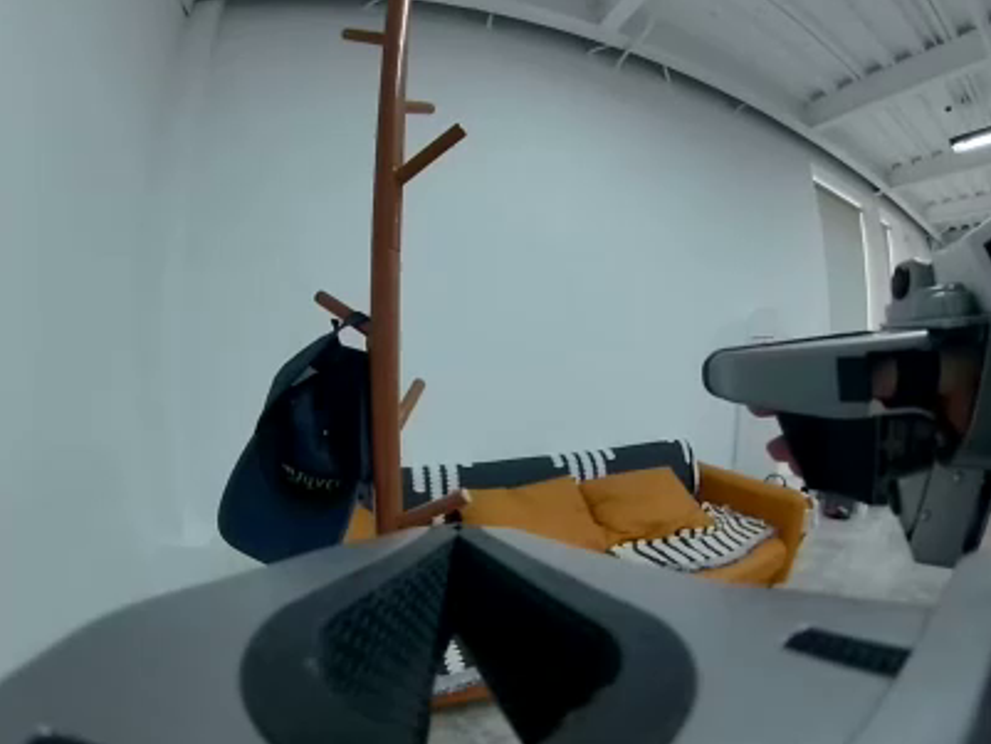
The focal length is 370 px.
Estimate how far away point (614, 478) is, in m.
1.406
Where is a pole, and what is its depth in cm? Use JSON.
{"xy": [386, 211], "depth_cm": 36.8}
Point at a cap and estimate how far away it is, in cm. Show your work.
Position in the image: (297, 458)
Edge pixels: (259, 414), (370, 464)
Size in the image = sqrt((370 - 259)^2 + (464 - 414)^2) = 122 px
Physical size ≈ 13.0 cm
Distance = focal length * physical size / size in the image = 370 * 13.0 / 122 = 39.4 cm
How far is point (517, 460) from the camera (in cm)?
138.4
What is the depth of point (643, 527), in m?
1.181
